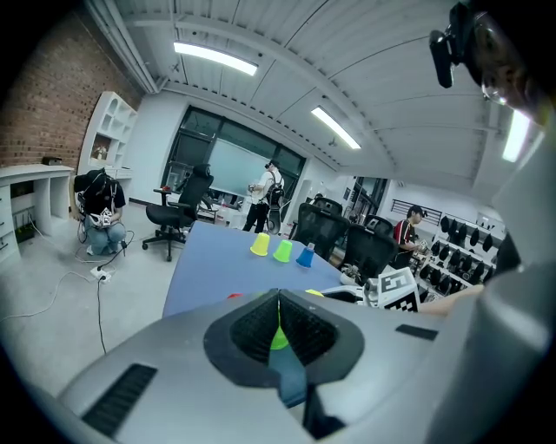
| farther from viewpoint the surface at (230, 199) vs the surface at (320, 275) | The surface at (230, 199). |
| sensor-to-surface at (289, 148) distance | 3.60 metres. |
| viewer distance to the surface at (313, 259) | 0.68 metres. |
